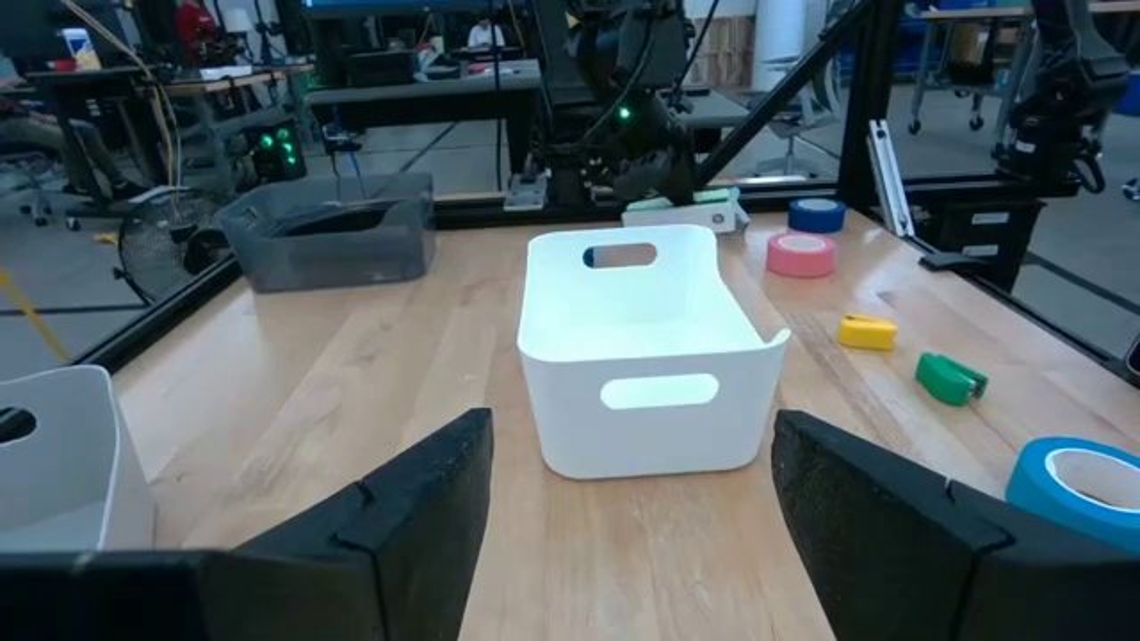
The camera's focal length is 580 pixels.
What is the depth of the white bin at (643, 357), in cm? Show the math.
Physical span ≈ 13.1 cm
Edge pixels: (520, 359), (788, 341)
Apparent span = √((788 - 520)² + (359 - 341)²) = 269 px
Distance = focal length × physical span / apparent span = 580 × 13.1 / 269 = 28.2 cm
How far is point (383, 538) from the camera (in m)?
0.061
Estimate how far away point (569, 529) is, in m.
0.292
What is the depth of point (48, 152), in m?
3.526
